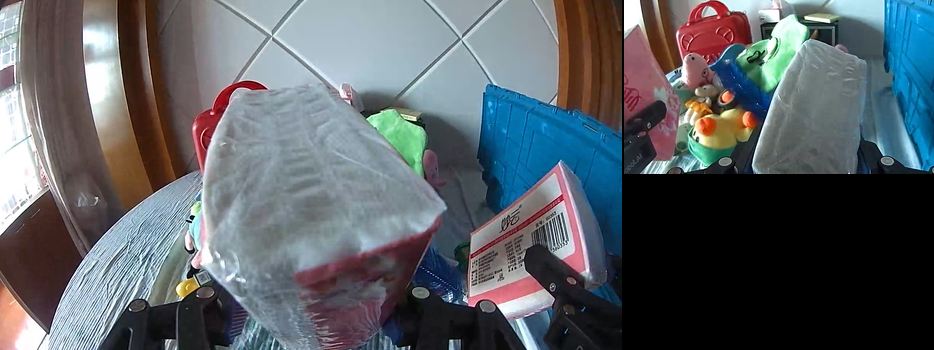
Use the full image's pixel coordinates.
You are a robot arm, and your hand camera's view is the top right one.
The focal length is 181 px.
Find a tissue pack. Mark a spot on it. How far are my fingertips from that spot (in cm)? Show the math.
Where the fingertips would meet: at (808, 126), depth ≈ 12.9 cm
Tissue pack: at (813, 122), depth ≈ 8.7 cm
Ahead = object depth - fingertip depth = 8.7 - 12.9 = -4.2 cm
Right of the fingertips ≈ 0.2 cm
Down from the fingertips ≈ -1.4 cm
Total distance = √(ahead² + right² + down²) = √((-4.2)² + 0.2² + (-1.4)²) = 4.4 cm
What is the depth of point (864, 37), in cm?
73.3
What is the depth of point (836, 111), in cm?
9.3
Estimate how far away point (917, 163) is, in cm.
28.3
